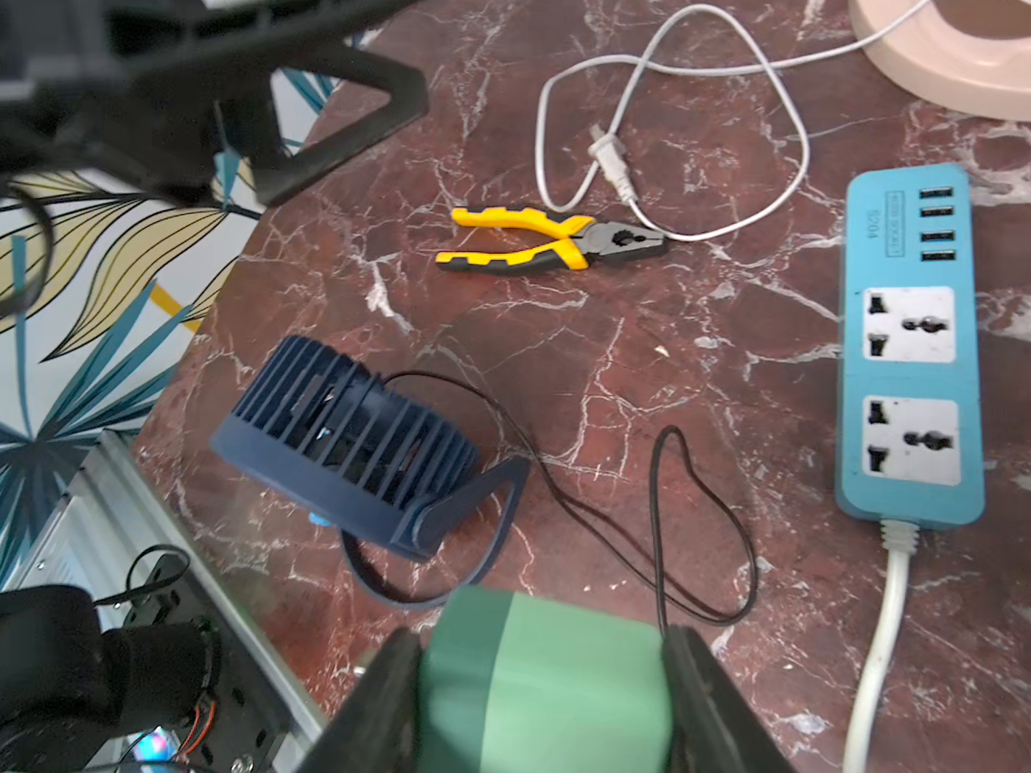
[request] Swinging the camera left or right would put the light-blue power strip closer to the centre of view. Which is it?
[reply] right
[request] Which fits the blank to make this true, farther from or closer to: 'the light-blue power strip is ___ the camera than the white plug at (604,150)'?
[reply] closer to
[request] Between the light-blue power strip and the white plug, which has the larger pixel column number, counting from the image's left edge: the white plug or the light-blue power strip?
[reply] the light-blue power strip
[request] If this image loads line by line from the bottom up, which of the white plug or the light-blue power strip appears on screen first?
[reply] the light-blue power strip
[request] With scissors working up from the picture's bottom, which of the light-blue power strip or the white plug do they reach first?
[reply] the light-blue power strip
